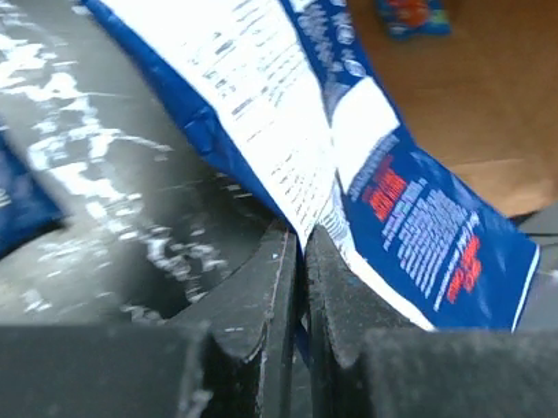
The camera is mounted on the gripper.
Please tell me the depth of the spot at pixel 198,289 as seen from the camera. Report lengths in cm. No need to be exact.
38 centimetres.

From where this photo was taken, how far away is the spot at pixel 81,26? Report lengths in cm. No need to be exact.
40 centimetres.

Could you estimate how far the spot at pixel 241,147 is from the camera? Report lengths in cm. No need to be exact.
13 centimetres.

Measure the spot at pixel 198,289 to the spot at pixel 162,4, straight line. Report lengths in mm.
278 millimetres.

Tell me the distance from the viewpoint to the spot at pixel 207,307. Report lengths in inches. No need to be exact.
3 inches.

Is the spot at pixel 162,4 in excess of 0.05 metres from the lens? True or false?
True.

